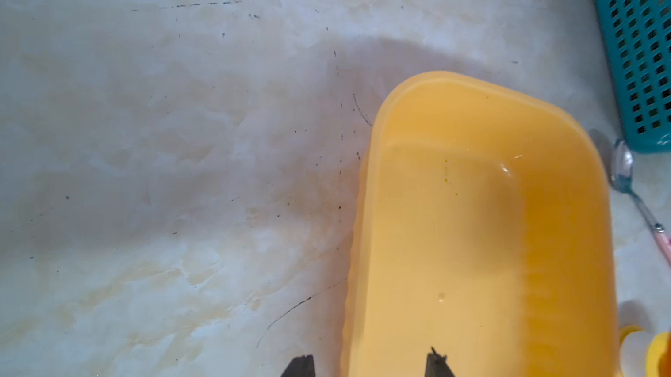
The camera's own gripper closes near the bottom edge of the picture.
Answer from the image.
How far must the fingertips go to be at the pink-handled spoon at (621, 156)?
~12.9 inches
